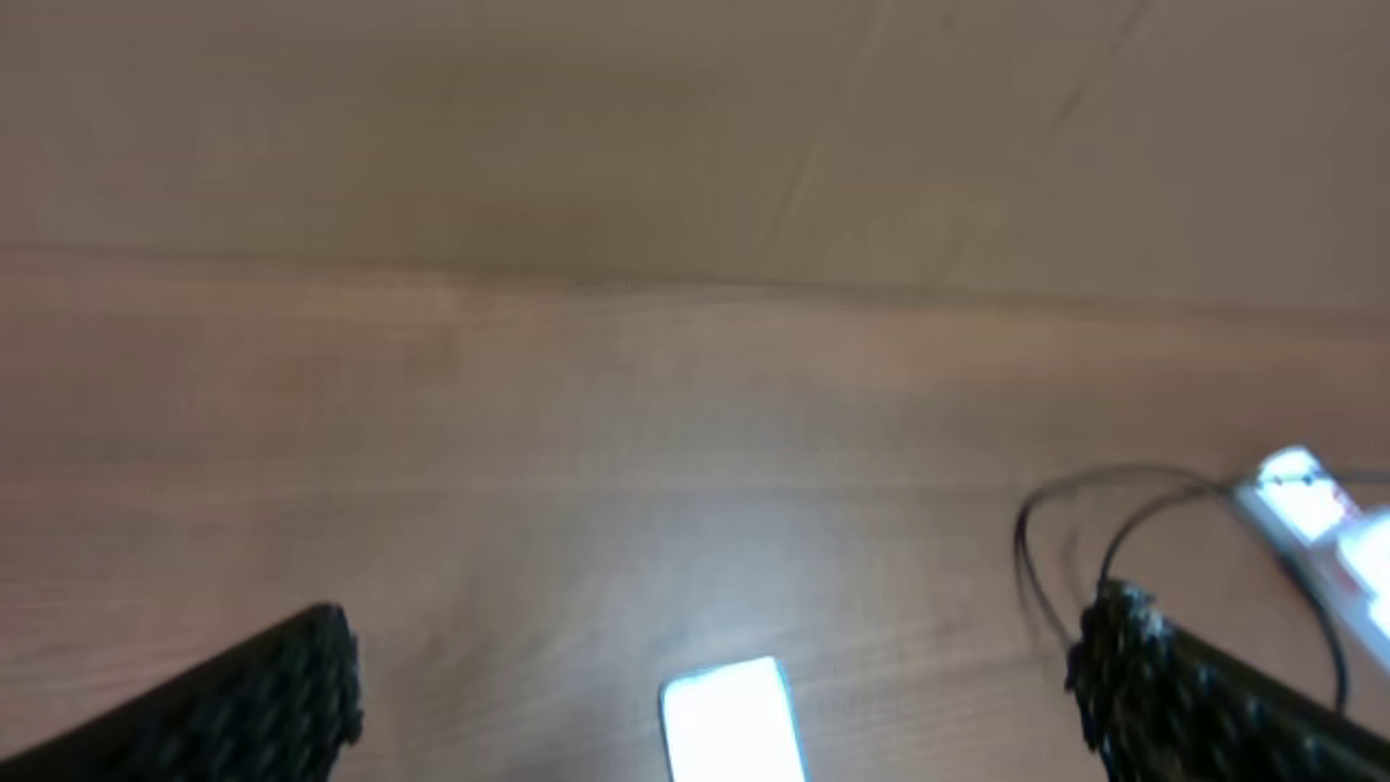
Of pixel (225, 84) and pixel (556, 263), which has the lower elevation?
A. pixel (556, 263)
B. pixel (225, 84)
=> A.
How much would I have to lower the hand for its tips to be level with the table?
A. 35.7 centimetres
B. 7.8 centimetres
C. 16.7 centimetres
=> A.
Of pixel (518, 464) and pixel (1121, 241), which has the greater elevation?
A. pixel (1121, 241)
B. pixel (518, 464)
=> A.
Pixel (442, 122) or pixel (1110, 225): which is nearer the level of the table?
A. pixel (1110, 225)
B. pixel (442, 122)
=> A.
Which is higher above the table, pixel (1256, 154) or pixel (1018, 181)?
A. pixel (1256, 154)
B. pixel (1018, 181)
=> A.
